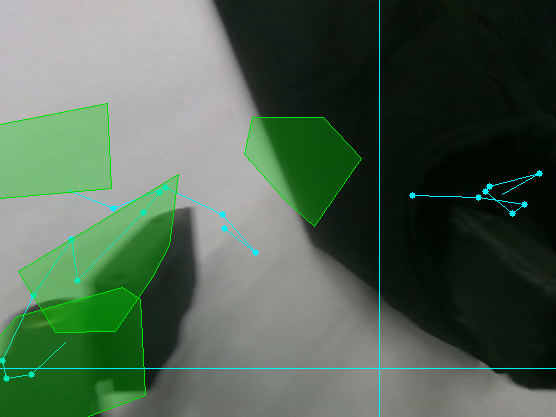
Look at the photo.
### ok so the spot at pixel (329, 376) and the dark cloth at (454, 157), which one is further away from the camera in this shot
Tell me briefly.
The farther one is the dark cloth at (454, 157).

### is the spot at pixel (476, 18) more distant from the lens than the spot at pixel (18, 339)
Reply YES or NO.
YES.

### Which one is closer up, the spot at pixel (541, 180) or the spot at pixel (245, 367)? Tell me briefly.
Going with the spot at pixel (245, 367).

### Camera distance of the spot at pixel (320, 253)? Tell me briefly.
The spot at pixel (320, 253) sits about 0.117 meters away.

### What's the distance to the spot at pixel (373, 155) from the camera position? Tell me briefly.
Estimated at 0.148 meters.

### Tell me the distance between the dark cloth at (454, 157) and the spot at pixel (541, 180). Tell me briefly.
Best guess: 0.046 meters.

